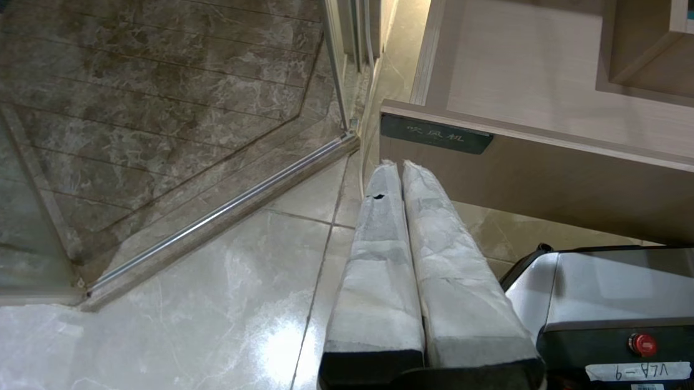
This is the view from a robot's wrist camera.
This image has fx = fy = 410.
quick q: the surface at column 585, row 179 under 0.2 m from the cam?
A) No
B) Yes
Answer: A
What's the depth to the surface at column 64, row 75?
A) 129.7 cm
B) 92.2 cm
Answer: B
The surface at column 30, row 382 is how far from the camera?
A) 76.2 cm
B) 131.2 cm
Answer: A
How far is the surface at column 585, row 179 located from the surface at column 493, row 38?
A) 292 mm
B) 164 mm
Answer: A
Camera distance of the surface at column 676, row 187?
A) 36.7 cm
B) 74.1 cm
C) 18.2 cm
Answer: A
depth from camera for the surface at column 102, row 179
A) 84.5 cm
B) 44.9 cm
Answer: A
